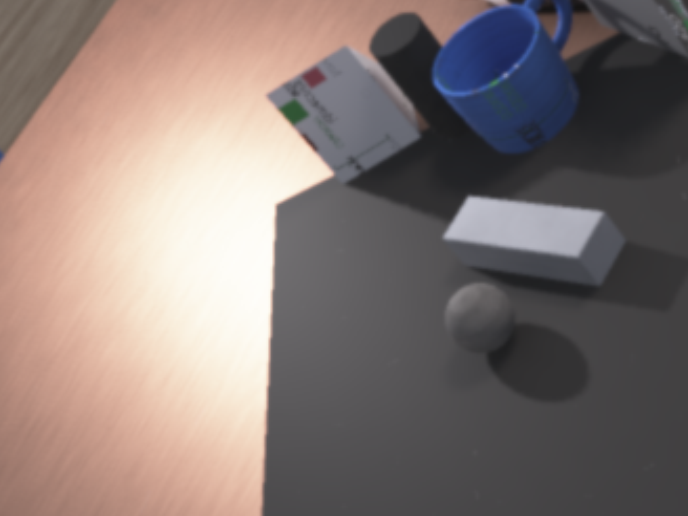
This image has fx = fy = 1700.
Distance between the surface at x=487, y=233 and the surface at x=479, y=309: 71 mm
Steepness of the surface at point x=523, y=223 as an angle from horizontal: 0°
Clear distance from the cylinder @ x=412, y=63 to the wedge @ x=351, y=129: 12 mm
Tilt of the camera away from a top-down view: 55°
